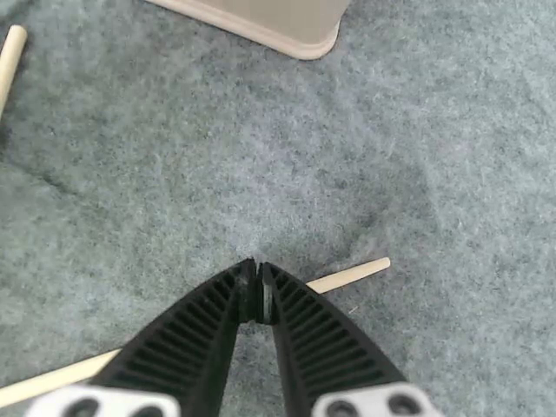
**Question:** I need to know: is the basket at (287, 25) over 200 millimetres from the camera? (Y/N)
**Answer:** N

**Question:** Which sits further from the lens, the point at (81, 309) or the point at (461, 405)?
**Answer:** point at (461, 405)

**Question:** I want to know how far the basket at (287, 25) is from the wooden chopstick at (352, 275). Report lengths in mm. Just the number.
**Answer:** 109

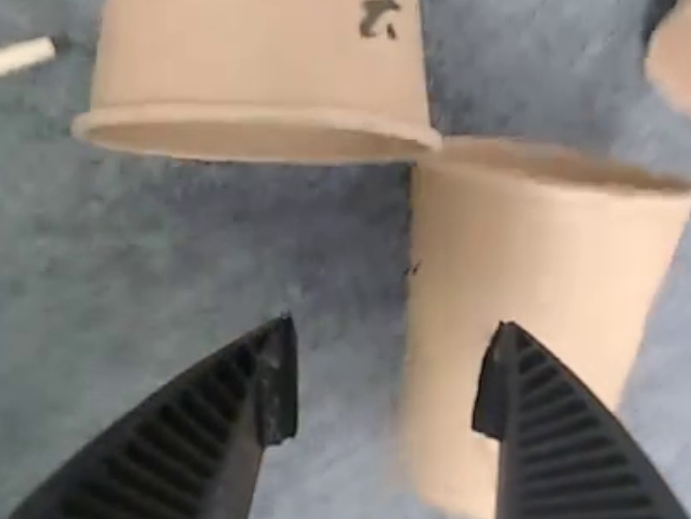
**Question:** I need to know: is the paper cup at (540, 307) over 300 millimetres from the camera? (Y/N)
**Answer:** N

**Question:** Which sits further from the lens, the point at (242, 388) or the point at (485, 339)?
**Answer:** point at (485, 339)

**Question:** I want to know how far the point at (46, 169) is from the paper cup at (540, 307). Report lengths in mm. Just the number.
**Answer:** 115

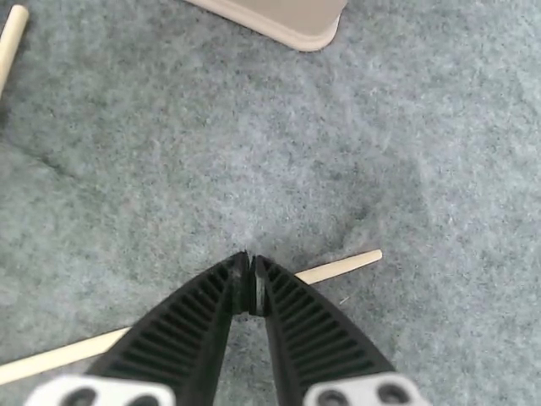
**Question:** I need to know: is the point at (345, 213) over 70 millimetres from the camera? (Y/N)
**Answer:** Y

**Question:** Which sits further from the lens, the point at (104, 191) or the grey carpet at (379, 152)?
**Answer:** grey carpet at (379, 152)

**Question:** I want to know how far the point at (104, 191) is from the grey carpet at (379, 152). Report lengths in mm. Just the number.
**Answer:** 120

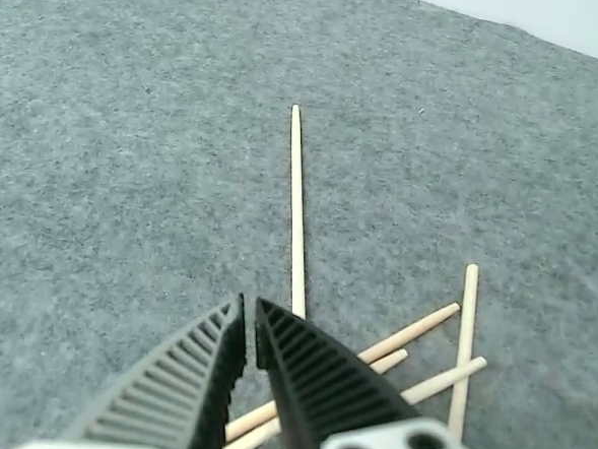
**Question:** I need to know: is the point at (101, 255) over 600 millimetres from the camera? (Y/N)
**Answer:** N

**Question:** Which sits further from the lens, the point at (358, 445) or the point at (8, 129)?
**Answer:** point at (8, 129)

**Question:** I want to know how far the point at (132, 338) is from the point at (396, 316). Report lengths in mm. Just the number.
**Answer:** 121

